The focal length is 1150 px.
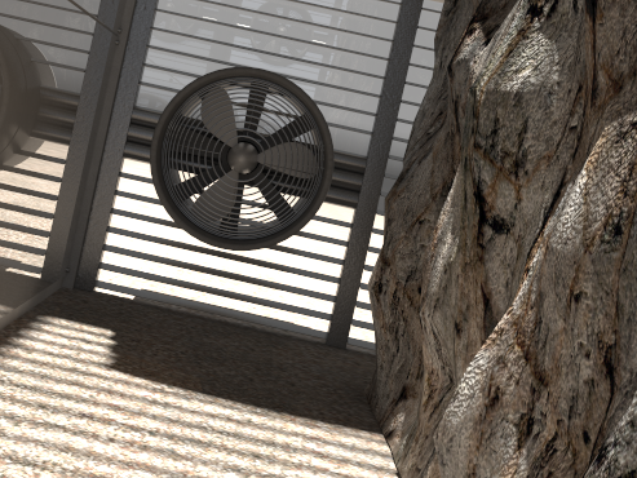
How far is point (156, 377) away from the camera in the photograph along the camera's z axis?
8242mm

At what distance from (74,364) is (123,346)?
3.40 ft

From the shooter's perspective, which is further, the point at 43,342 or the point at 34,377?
the point at 43,342

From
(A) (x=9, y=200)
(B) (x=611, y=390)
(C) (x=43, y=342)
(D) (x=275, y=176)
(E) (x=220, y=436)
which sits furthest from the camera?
(D) (x=275, y=176)

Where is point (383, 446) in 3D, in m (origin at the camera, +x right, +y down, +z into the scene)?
(0.42, 1.38, 7.86)

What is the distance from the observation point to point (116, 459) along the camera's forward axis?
6.11 metres

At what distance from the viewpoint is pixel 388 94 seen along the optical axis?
11.3 meters

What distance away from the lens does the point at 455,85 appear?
7.78 meters

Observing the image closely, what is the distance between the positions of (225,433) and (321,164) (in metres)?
3.71

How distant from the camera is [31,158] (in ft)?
26.5

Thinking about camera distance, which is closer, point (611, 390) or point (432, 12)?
point (611, 390)

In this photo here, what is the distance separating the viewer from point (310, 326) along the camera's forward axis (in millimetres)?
11576

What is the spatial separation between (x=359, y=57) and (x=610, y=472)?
8.15 m

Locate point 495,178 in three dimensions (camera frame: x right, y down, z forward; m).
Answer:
(0.86, -0.30, 5.72)

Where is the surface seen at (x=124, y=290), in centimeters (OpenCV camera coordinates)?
(-192, 51, 1131)

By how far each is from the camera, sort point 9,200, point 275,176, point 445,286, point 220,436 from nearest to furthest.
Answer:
1. point 445,286
2. point 220,436
3. point 9,200
4. point 275,176

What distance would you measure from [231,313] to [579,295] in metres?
7.36

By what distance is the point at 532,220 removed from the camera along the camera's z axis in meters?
5.38

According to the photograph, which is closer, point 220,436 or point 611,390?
point 611,390

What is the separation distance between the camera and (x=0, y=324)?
335 inches

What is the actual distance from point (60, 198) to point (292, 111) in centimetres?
275

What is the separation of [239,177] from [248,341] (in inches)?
61.8

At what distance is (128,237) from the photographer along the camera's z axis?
1142 centimetres
